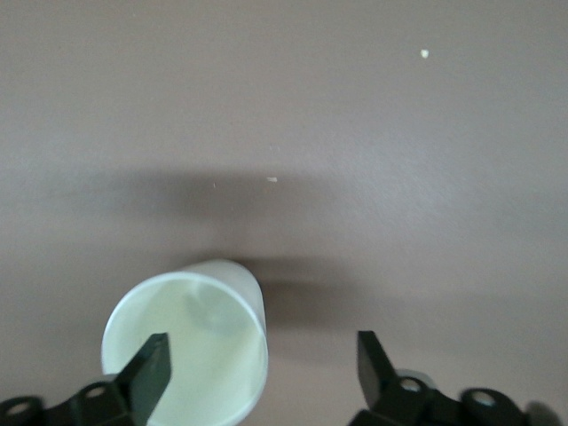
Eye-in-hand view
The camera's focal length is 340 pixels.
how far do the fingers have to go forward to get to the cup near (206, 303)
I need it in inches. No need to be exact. 3
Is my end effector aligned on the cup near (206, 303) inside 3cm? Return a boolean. false
